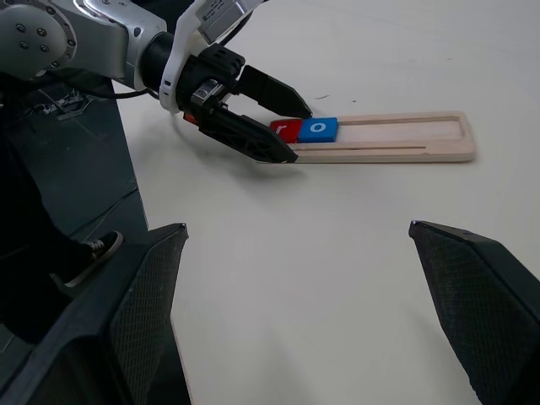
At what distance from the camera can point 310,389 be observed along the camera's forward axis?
0.162 metres

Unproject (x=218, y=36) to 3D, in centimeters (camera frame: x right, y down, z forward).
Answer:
(-3.3, -11.8, 23.6)

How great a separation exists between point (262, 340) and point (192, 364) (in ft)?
0.137

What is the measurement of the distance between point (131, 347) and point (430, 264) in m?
0.079

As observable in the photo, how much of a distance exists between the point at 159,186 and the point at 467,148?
10.01 inches

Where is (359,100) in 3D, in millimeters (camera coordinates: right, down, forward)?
(90, -97, 316)

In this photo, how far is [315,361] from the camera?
17.1cm

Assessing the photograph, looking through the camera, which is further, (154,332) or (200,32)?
(200,32)

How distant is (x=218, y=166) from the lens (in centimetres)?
30.6

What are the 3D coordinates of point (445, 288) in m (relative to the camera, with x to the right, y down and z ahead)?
(0.046, 0.022, 0.083)

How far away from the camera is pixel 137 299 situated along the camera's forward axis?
0.065m

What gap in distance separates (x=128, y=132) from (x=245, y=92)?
17.3 cm

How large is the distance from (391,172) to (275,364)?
16.4cm

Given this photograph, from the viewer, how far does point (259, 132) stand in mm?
238

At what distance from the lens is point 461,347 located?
7.6 cm

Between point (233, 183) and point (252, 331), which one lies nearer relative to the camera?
point (252, 331)

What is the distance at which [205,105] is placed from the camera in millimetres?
234

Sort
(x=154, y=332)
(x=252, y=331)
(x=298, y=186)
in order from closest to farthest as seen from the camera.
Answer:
(x=154, y=332)
(x=252, y=331)
(x=298, y=186)

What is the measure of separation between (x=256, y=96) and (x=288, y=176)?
0.080 metres

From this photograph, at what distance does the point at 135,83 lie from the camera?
0.867 feet

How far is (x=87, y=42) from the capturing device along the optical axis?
9.41 inches

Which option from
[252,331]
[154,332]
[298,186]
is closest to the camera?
[154,332]

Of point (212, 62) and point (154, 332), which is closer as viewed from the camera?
point (154, 332)
